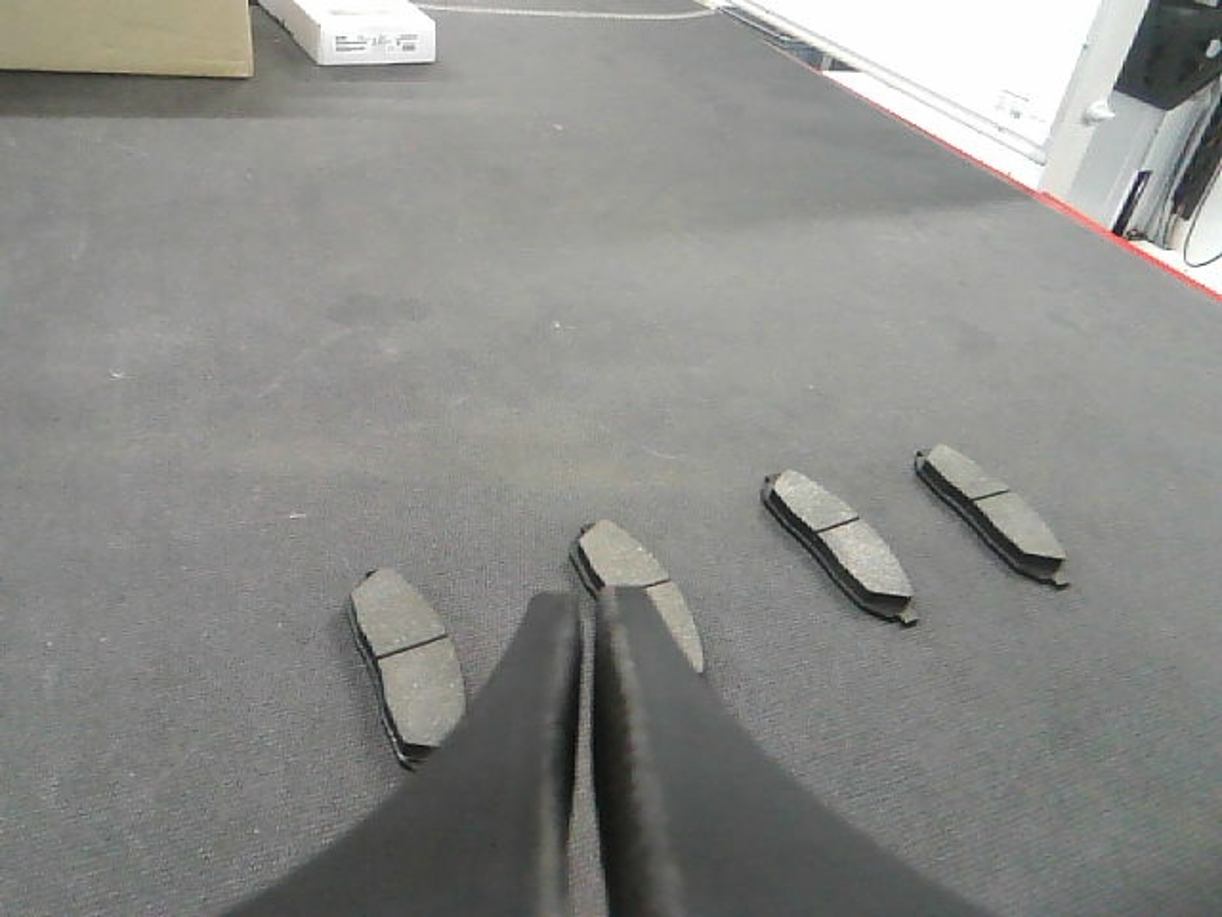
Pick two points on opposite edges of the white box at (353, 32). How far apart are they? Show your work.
Real span: about 17.0 cm
Endpoints: (289, 32), (434, 32)
Span in pixels = 434 - 289 = 145 px
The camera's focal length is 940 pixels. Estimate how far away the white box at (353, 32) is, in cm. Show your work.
Depth = focal length * real span / span in pixels = 940 * 17.0 / 145 = 110.2 cm
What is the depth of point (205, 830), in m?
0.341
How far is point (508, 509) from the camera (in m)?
0.499
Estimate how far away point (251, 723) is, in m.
0.378
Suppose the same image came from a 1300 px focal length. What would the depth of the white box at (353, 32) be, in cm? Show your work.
Depth = focal length * real span / span in pixels = 1300 * 17.0 / 145 = 152.4 cm
